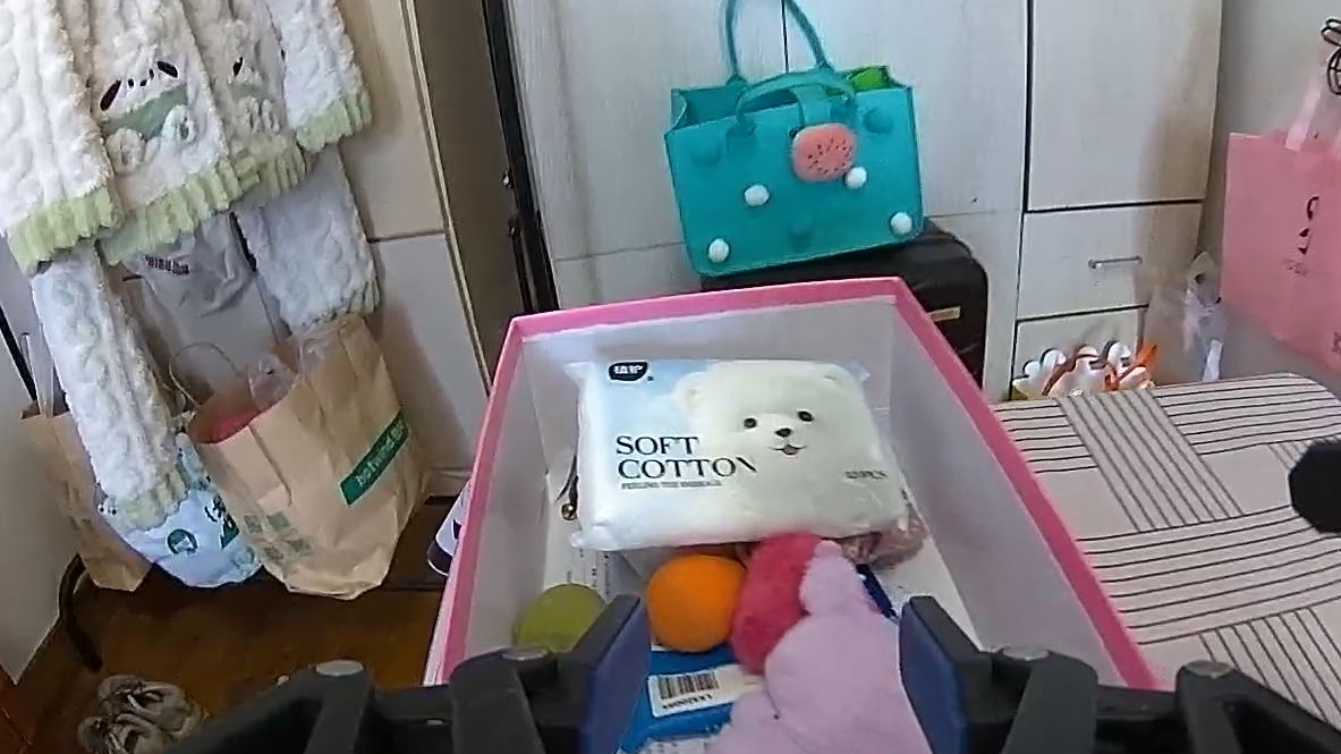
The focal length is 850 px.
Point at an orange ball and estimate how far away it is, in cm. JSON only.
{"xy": [695, 591], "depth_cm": 33.5}
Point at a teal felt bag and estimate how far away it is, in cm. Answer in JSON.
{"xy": [796, 166], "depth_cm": 92.5}
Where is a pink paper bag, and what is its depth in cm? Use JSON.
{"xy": [1313, 208], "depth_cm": 87.1}
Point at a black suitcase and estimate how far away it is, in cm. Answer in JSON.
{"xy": [934, 263], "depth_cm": 102.5}
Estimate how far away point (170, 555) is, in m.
1.027
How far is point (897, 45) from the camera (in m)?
1.050
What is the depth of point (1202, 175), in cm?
120.5
